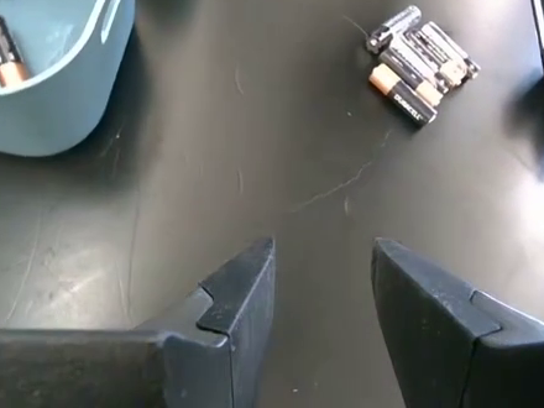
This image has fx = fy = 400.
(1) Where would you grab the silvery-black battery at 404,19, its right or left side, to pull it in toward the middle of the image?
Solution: Left
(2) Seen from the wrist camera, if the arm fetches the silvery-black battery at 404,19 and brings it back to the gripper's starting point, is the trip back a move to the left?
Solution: Yes
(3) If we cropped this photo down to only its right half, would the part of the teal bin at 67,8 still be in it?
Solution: No
